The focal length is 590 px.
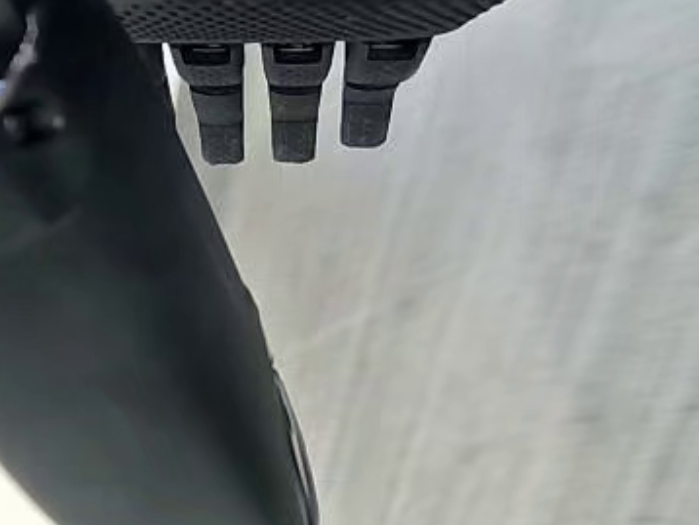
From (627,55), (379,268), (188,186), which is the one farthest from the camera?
(379,268)

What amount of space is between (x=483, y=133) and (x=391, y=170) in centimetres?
15.7

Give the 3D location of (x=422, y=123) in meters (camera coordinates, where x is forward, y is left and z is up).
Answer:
(0.839, -0.099, 0.196)

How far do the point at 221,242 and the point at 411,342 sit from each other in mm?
809

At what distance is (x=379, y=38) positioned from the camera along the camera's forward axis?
0.307 feet

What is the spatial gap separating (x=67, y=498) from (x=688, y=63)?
27.45 inches

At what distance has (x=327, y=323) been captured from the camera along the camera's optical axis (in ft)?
3.242

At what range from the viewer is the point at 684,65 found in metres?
0.619

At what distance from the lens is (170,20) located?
7.5 centimetres

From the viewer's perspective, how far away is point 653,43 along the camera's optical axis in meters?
0.637

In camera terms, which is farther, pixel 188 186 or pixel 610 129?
pixel 610 129

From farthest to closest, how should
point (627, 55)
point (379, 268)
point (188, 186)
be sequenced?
1. point (379, 268)
2. point (627, 55)
3. point (188, 186)

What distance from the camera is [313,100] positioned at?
0.145 metres

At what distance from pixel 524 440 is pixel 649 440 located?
0.444 feet

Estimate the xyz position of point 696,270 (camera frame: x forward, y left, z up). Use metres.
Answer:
(0.619, -0.324, -0.005)

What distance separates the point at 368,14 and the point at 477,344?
73.6 centimetres

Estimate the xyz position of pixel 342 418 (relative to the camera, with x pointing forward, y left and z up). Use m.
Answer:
(0.961, 0.017, -0.244)

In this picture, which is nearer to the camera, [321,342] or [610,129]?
[610,129]

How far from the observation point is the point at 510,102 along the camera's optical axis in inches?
29.33

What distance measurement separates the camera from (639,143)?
649mm

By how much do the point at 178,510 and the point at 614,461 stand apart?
27.45 inches

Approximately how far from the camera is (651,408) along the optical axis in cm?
65.2
